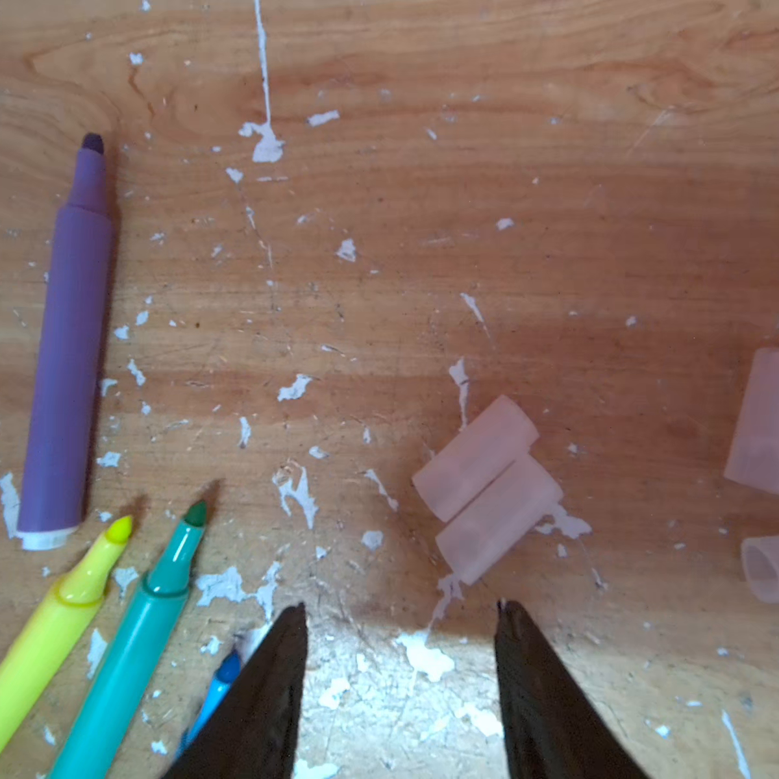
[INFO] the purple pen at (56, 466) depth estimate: 132mm
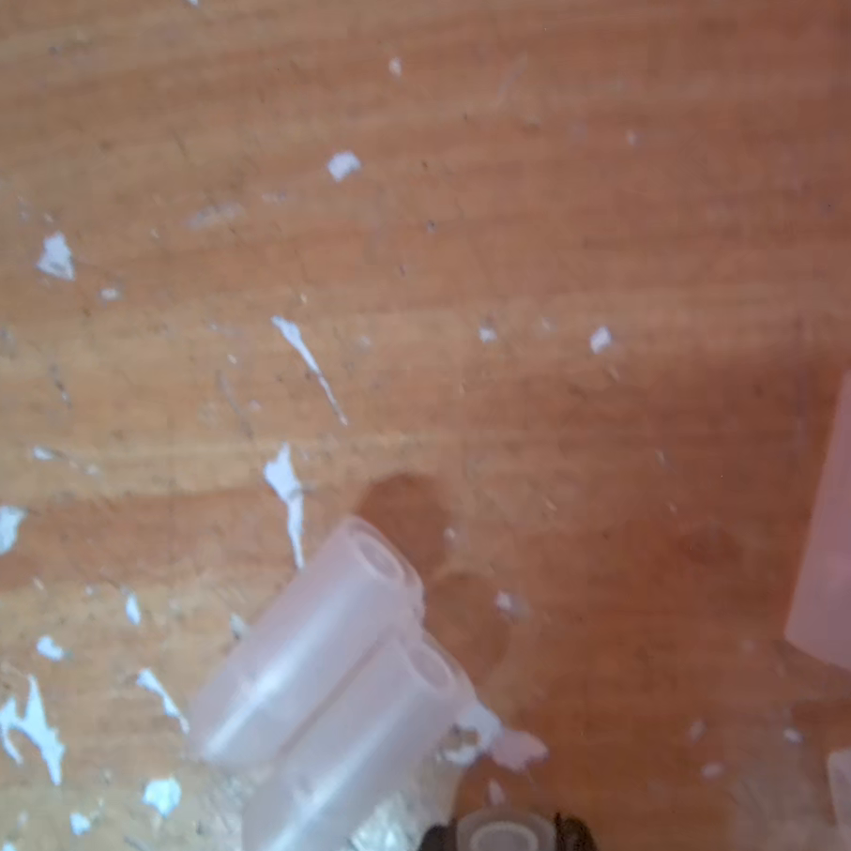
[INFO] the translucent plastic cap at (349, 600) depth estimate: 93mm
